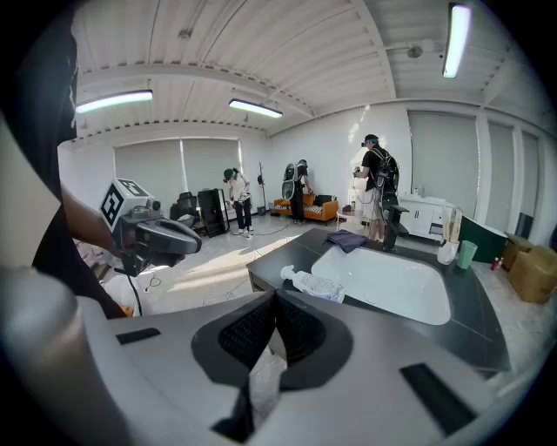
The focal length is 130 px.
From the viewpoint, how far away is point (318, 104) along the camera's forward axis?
240.2 centimetres

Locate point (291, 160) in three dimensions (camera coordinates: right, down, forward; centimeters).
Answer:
(42.2, -191.5, 369.7)

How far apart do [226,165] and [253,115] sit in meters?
1.573

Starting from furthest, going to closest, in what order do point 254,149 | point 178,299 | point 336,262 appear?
1. point 254,149
2. point 178,299
3. point 336,262

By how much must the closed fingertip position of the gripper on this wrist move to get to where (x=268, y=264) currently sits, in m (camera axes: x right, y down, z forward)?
(-0.027, 0.089, 0.353)

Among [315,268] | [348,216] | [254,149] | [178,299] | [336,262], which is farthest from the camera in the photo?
[254,149]

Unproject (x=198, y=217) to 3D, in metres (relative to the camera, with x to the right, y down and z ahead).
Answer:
(-1.885, -0.175, 2.865)

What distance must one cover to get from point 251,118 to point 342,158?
2.614 meters

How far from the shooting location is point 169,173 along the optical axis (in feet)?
8.387

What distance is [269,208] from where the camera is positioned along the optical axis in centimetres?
425.9

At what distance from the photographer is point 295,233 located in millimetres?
2700

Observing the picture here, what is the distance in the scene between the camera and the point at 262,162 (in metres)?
4.093

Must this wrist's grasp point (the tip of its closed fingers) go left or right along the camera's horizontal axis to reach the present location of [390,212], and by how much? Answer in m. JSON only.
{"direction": "right", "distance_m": 0.452}

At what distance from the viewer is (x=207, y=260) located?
1.896 metres

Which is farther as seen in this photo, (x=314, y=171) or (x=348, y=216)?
(x=314, y=171)

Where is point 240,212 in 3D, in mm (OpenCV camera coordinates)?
(-821, -258, 2831)

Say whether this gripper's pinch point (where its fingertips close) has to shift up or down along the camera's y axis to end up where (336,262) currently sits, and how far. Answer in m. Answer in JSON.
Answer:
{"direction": "down", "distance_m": 0.094}

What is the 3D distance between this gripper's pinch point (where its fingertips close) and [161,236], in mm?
183

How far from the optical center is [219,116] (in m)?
2.567

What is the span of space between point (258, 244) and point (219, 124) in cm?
346.5

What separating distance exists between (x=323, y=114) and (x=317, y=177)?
161.1 centimetres

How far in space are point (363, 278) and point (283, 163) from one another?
13.525 ft

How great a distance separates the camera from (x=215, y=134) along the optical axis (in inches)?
117.88

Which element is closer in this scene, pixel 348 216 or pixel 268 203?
pixel 348 216

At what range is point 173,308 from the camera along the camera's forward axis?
0.987 m

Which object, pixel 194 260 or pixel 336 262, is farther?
pixel 194 260

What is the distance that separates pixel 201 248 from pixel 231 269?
103.8cm
